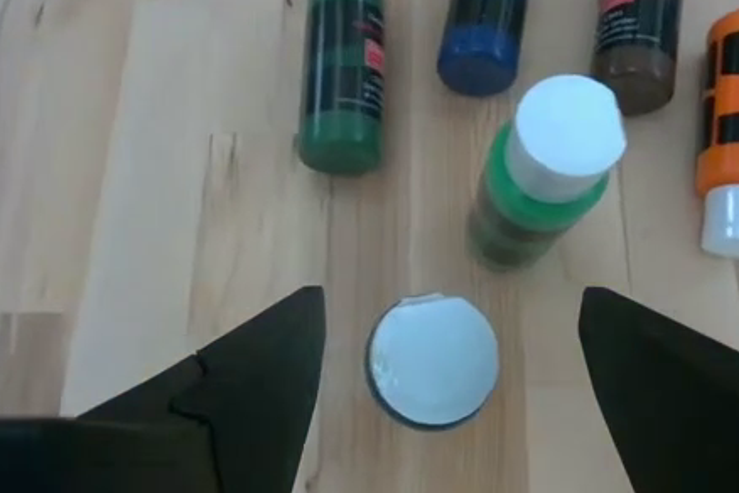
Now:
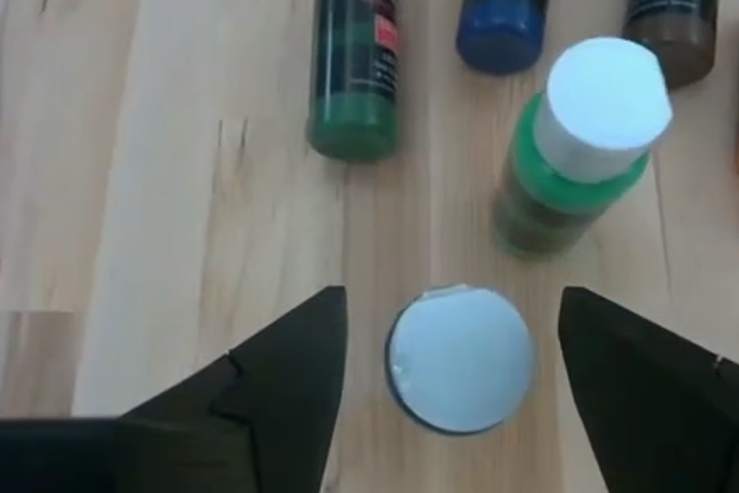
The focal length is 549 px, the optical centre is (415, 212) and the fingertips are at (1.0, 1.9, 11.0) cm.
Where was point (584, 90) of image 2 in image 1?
[550, 122]
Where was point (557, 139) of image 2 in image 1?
[525, 164]
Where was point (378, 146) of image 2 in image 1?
[363, 161]
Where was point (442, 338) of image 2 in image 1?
[420, 341]
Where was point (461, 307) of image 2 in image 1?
[437, 314]
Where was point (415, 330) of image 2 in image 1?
[394, 333]
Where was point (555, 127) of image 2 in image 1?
[523, 154]
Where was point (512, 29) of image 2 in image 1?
[489, 56]
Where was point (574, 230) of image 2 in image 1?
[541, 245]
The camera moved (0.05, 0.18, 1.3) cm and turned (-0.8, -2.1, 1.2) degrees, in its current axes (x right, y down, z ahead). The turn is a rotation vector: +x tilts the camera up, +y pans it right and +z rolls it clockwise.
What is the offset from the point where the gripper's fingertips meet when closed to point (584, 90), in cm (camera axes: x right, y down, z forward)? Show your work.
In image 1: (550, 122)
Lens distortion: small
Corrected for the turn = (550, 122) rotated by (0.8, 2.1, -1.2) degrees = (570, 110)
Shift in y = 110 − 90 = 20 px
Pixels from centre = 110 − 212 = -102 px
Depth = (focal length × move down − pixels from centre × move ahead) / shift = (549 × 0.18 − (-102) × 1.3) / 20 = (98.82 − (-132.6)) / 20 = 231.42 / 20 = 11.6 cm
Right of the camera = (x − centre x) × depth / focal length = (584 − 415) × 11.6 / 549 = 3.6 cm
Down from the camera = (y − centre y) × depth / focal length = (90 − 212) × 11.6 / 549 = -2.6 cm
Offset = (right, down, depth) − fingertips = (3.6, -2.6, 11.6) − (1.0, 1.9, 11.0) = (2.6, -4.5, 0.6) cm
Would closing now pinch that exact spot? no
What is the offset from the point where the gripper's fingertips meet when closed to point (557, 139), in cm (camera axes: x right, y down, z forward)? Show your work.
In image 1: (525, 164)
Lens distortion: small
Corrected for the turn = (525, 164) rotated by (0.8, 2.1, -1.2) degrees = (545, 153)
Shift in y = 153 − 139 = 14 px
Pixels from centre = 153 − 212 = -59 px
Depth = (focal length × move down − pixels from centre × move ahead) / shift = (549 × 0.18 − (-59) × 1.3) / 14 = (98.82 − (-76.7)) / 14 = 175.52 / 14 = 12.5 cm
Right of the camera = (x − centre x) × depth / focal length = (557 − 415) × 12.5 / 549 = 3.2 cm
Down from the camera = (y − centre y) × depth / focal length = (139 − 212) × 12.5 / 549 = -1.7 cm
Offset = (right, down, depth) − fingertips = (3.2, -1.7, 12.5) − (1.0, 1.9, 11.0) = (2.2, -3.6, 1.5) cm
Would closing now pinch that exact spot? no
